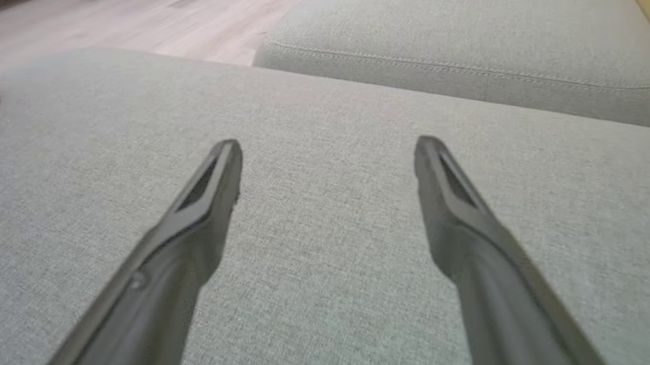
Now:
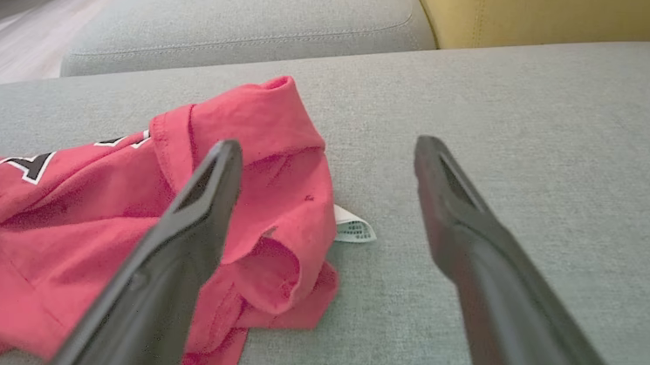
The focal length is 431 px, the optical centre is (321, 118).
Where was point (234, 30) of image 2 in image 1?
[444, 53]
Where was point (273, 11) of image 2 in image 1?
[493, 40]
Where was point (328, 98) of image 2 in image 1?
[610, 186]
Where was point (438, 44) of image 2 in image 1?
out of view
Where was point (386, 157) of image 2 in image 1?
out of view
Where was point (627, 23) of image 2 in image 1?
out of view
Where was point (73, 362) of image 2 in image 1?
on the gripper
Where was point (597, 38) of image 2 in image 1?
out of view
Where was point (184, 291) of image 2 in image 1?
on the gripper
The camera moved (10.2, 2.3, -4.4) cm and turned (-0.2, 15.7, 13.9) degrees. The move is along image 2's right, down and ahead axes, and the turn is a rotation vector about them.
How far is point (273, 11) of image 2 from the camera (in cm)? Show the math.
Same point in image 1: (493, 40)
Lens distortion: small
Corrected for the turn = (493, 40) rotated by (0.2, -15.7, -13.9) degrees = (346, 20)
Shift in x = 346 - 273 = 73 px
Pixels from centre = 346 - 321 = 25 px
Depth = (focal length * move right - pixels from centre * move ahead) / shift = (431 * 10.2 - 25 * (-4.4)) / 73 = (4396.2 - (-110)) / 73 = 4506.2 / 73 = 61.7 cm
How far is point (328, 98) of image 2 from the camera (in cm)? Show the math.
Same point in image 1: (610, 186)
Lens distortion: small
Corrected for the turn = (610, 186) rotated by (0.2, -15.7, -13.9) degrees = (469, 127)
Shift in x = 469 - 328 = 141 px
Pixels from centre = 469 - 321 = 148 px
Depth = (focal length * move right - pixels from centre * move ahead) / shift = (431 * 10.2 - 148 * (-4.4)) / 141 = (4396.2 - (-651.2)) / 141 = 5047.4 / 141 = 35.8 cm
